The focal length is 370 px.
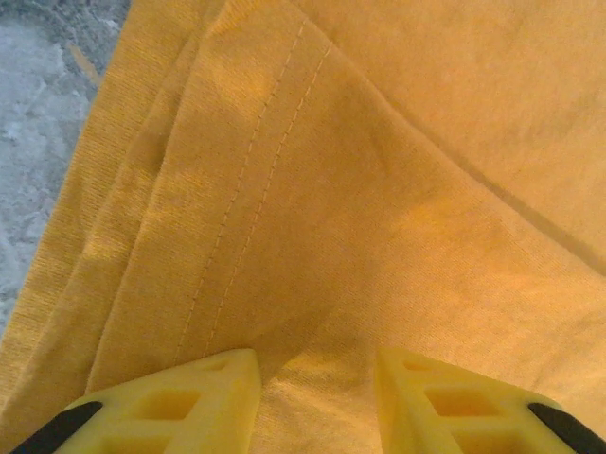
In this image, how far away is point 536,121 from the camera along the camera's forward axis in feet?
0.372

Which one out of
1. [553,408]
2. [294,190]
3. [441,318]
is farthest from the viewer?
[441,318]

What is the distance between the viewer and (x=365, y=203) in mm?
94

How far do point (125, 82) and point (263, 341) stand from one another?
6.4 centimetres

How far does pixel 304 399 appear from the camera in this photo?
3.86 inches

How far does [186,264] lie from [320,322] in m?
0.037

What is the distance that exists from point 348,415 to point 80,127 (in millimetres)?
97

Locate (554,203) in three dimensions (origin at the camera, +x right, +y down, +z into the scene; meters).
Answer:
(0.082, -0.008, 0.122)

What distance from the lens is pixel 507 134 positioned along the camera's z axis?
110 millimetres

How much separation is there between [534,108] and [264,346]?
0.346ft

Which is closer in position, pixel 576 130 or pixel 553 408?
pixel 553 408

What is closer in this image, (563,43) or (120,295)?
(120,295)

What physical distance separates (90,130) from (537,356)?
15.1 centimetres

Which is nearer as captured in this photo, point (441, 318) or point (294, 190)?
point (294, 190)

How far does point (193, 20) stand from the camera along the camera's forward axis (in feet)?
0.249

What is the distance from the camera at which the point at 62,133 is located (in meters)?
0.071

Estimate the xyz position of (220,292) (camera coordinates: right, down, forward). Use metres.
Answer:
(-0.020, 0.015, 0.083)

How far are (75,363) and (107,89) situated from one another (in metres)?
0.056

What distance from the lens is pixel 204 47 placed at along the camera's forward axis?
7.6 cm

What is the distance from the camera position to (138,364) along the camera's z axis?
0.079 m

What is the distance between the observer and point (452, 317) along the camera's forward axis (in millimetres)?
112

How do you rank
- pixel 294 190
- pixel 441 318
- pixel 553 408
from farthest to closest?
pixel 441 318
pixel 294 190
pixel 553 408

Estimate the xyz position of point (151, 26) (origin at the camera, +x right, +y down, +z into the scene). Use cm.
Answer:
(-3.1, -4.0, 7.3)
